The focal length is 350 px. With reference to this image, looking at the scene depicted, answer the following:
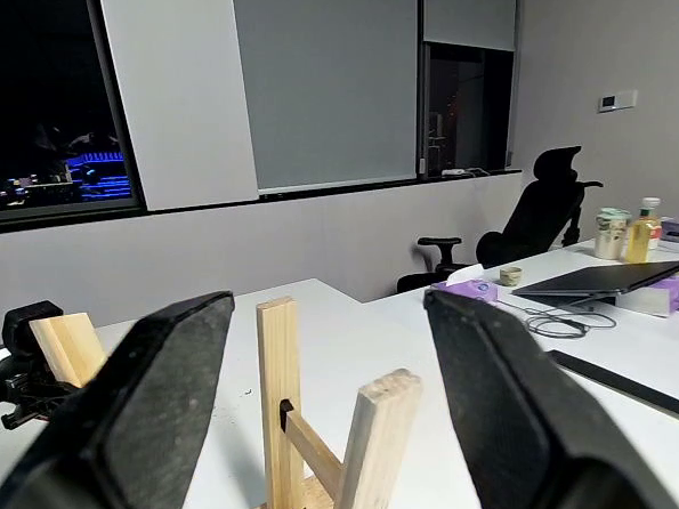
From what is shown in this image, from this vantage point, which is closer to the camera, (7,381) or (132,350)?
(132,350)

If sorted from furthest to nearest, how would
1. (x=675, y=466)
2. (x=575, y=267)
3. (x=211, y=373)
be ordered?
1. (x=575, y=267)
2. (x=675, y=466)
3. (x=211, y=373)

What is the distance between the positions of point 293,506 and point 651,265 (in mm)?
942

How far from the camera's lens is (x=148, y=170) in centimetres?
133.1

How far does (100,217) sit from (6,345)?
1.21 m

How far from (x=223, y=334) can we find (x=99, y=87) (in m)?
1.61

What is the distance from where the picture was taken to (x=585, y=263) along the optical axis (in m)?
1.00

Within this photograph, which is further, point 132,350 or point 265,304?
point 265,304

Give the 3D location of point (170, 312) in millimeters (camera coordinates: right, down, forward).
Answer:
(-37, 13, 75)

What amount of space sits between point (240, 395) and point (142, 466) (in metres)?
0.53

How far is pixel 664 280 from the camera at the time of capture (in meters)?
0.71

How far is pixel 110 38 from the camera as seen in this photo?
4.000 ft

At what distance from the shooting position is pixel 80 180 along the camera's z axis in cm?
133.9

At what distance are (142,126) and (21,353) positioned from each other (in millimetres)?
1250

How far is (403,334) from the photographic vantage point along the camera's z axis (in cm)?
69.0

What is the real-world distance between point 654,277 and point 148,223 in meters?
1.52

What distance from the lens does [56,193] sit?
1.31 meters

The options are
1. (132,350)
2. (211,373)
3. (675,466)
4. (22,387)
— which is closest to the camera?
(132,350)

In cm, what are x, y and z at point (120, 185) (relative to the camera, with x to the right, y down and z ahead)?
(-86.2, -26.9, 139.3)

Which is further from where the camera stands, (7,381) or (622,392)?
(622,392)

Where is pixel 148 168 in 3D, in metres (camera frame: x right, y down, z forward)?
(-0.713, -0.320, 1.331)

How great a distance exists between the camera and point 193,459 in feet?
0.25

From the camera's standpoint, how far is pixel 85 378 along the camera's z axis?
0.886 feet
